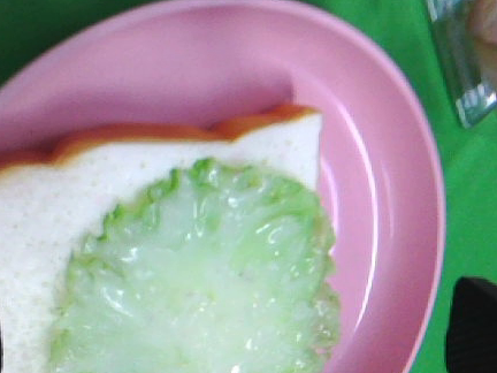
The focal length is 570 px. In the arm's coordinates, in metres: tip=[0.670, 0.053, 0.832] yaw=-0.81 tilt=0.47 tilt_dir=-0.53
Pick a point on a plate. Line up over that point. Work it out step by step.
Plate: pixel (200, 59)
Where the gripper would land: (126, 225)
Error right in the picture ≈ 0.031 m
Error up in the picture ≈ 0.050 m
Picture right, in the arm's axes = (cos(yaw), sin(yaw)) = (cos(-0.81), sin(-0.81)) = (0.689, -0.724)
Picture up, in the arm's axes = (-sin(yaw), cos(yaw)) = (0.724, 0.689)
Move = error right × picture right + error up × picture up = 0.031 × (0.689, -0.724) + 0.050 × (0.724, 0.689) = (0.058, 0.012) m
Goal = tip + move = (0.670, 0.053) + (0.058, 0.012) = (0.728, 0.065) m
Distance to move = √(0.058² + 0.012²) = 0.059 m
Already lined up (within 0.02 m)? 0.059 ≥ 0.02, so no
